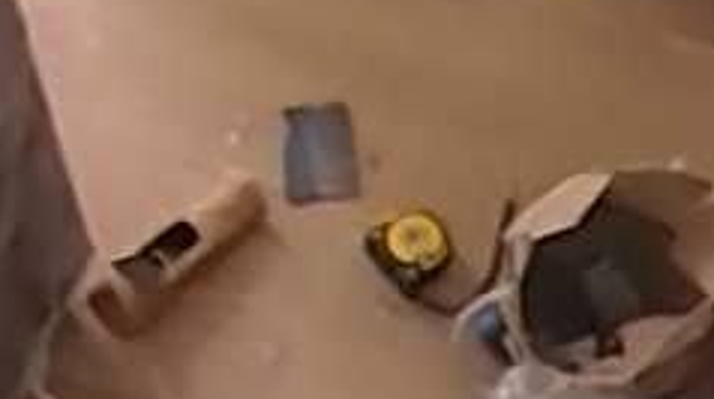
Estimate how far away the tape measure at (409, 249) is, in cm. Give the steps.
Endpoints: (382, 218), (440, 282)
True size: about 8.0 cm
Apparent size = sqrt((440 - 382)^2 + (282 - 218)^2) = 86 px
Focal length: about 1780 px
Depth = focal length * true size / apparent size = 1780 * 8.0 / 86 = 165.6 cm
